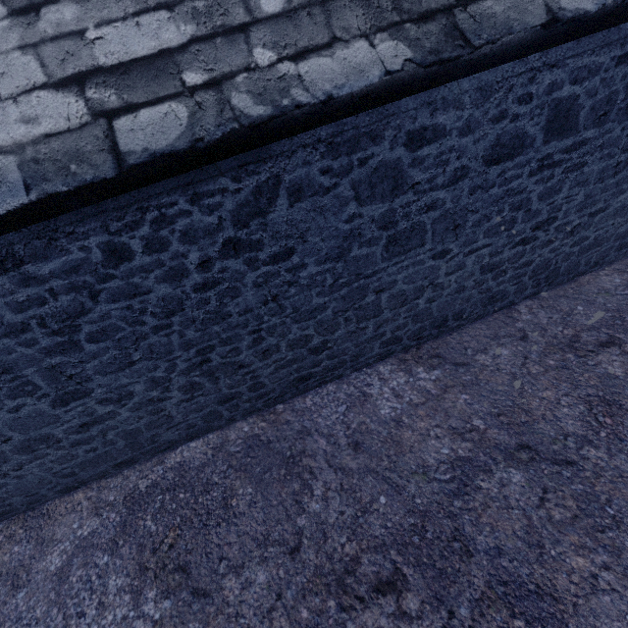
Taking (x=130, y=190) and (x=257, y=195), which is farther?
(x=257, y=195)

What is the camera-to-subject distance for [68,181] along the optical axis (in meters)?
1.81

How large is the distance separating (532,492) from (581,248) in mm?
3027

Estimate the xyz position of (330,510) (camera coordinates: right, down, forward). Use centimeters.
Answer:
(15, 178, 284)

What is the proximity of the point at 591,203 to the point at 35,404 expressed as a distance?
19.6 ft

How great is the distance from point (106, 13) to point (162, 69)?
54 centimetres

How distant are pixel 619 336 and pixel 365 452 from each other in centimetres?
308

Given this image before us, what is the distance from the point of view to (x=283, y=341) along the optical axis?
3.27 metres

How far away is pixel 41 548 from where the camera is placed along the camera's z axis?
3197 millimetres

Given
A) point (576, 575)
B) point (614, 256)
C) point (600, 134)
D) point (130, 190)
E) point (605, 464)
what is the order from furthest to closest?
point (614, 256)
point (600, 134)
point (605, 464)
point (576, 575)
point (130, 190)

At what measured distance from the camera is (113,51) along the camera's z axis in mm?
1975

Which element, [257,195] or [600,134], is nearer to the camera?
[257,195]

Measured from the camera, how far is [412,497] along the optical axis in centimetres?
277

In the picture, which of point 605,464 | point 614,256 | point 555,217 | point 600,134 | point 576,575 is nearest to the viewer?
point 576,575

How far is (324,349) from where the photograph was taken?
3.53 metres

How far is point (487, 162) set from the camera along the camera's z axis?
279cm

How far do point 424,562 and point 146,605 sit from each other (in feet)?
7.62

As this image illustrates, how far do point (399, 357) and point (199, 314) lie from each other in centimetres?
244

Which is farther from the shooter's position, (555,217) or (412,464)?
(555,217)

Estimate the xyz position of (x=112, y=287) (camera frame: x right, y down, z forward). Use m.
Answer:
(-1.56, -0.20, 2.42)

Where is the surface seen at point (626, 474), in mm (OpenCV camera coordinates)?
(2525, 1296, 2537)

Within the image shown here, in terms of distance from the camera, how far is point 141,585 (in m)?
2.75

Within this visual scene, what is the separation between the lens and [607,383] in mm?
3107
